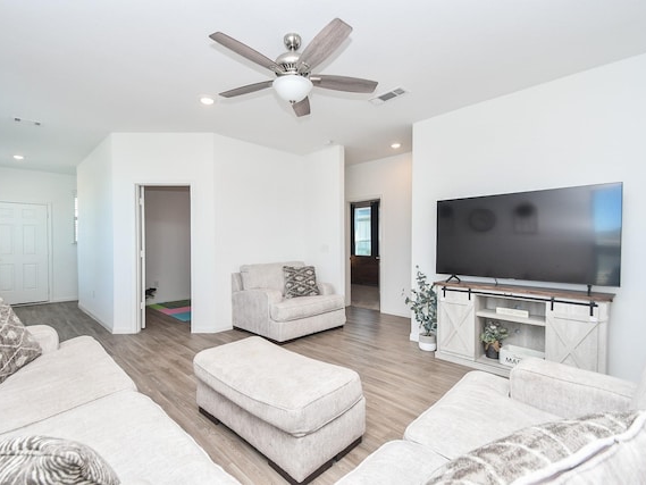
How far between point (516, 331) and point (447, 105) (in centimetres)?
245

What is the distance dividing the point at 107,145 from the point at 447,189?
14.9 feet

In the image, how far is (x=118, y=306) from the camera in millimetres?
4285

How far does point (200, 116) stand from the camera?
3.73 m

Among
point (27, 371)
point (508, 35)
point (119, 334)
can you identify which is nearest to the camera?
point (27, 371)

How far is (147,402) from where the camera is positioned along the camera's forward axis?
154 cm

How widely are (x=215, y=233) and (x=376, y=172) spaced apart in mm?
3077

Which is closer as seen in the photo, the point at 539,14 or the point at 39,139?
the point at 539,14

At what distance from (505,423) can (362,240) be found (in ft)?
25.2

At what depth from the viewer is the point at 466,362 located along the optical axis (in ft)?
10.7

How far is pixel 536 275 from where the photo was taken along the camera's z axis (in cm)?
295

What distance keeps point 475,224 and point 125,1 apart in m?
3.31

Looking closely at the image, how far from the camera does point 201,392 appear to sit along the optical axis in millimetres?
2211

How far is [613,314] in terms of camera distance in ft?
9.08

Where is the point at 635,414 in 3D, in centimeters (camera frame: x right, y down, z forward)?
(68, 38, 73)

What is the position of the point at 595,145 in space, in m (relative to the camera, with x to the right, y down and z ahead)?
(2.34, -0.83, 2.84)

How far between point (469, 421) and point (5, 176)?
27.4 feet

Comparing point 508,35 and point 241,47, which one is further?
point 508,35

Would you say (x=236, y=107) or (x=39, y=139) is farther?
(x=39, y=139)

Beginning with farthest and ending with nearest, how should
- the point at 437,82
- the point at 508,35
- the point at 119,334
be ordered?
the point at 119,334 > the point at 437,82 > the point at 508,35

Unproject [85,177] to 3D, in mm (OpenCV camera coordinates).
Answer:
(-4064, -1107, 5374)

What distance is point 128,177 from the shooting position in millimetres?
4289

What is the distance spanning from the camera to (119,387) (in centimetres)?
167
